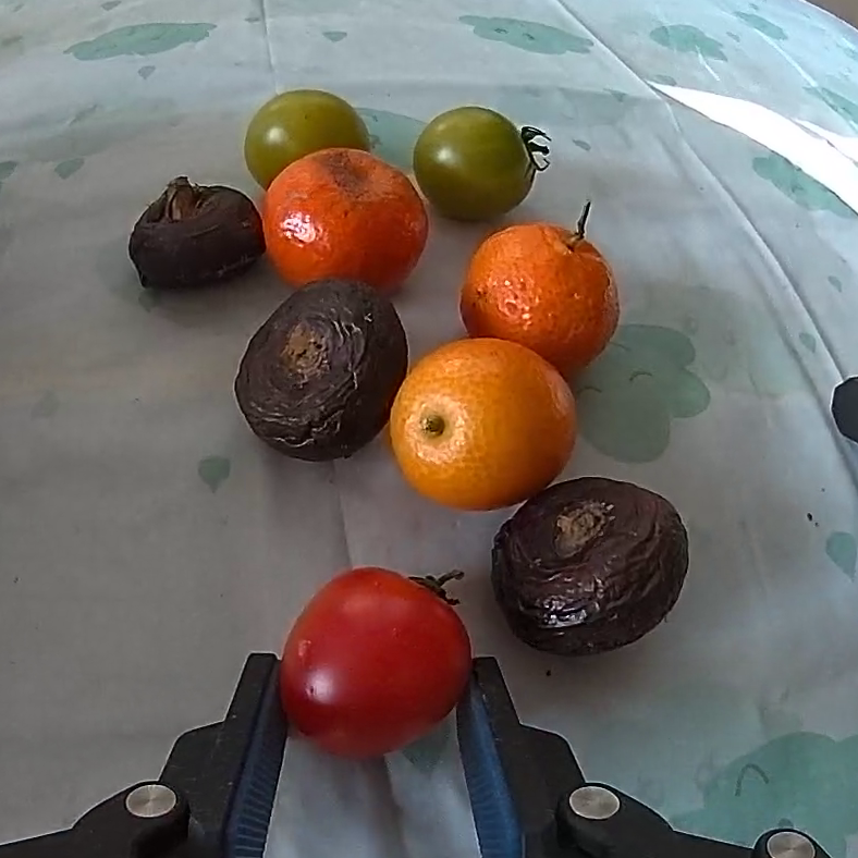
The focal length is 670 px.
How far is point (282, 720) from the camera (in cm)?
11.2
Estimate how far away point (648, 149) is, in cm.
22.6
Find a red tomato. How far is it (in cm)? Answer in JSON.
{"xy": [375, 659], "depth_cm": 10.4}
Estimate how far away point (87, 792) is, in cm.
11.6
